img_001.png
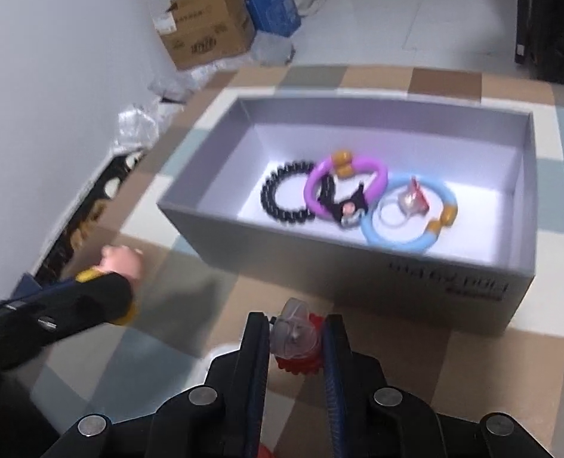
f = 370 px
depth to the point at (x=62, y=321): 11.1 centimeters
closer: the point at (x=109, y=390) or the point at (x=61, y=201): the point at (x=109, y=390)
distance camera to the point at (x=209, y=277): 23.0 centimeters
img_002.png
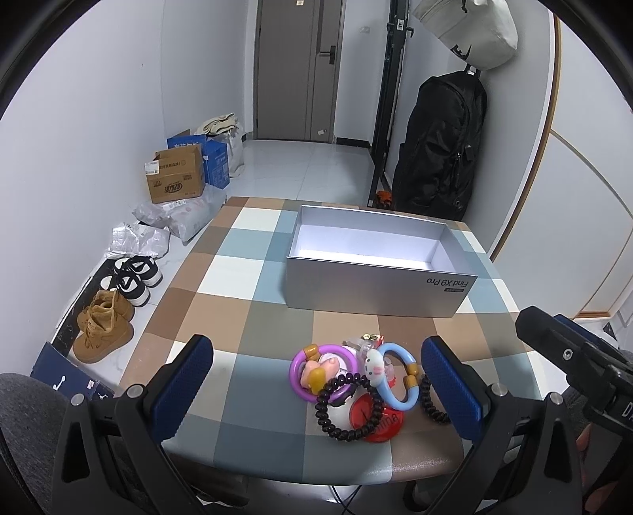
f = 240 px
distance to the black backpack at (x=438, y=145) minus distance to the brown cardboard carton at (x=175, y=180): -47.9 centimeters
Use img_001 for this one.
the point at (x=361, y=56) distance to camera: 109.4 centimeters
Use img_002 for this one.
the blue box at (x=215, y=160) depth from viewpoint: 116.4 centimeters
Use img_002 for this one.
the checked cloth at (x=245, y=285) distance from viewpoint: 25.5 centimeters
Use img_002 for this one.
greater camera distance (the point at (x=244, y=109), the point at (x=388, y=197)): the point at (x=244, y=109)
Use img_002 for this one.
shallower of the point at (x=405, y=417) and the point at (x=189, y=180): the point at (x=405, y=417)
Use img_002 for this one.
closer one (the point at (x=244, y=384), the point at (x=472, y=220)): the point at (x=244, y=384)
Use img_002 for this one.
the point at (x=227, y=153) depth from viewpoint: 127.8 centimeters
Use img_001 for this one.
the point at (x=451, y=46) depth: 99.7 centimeters
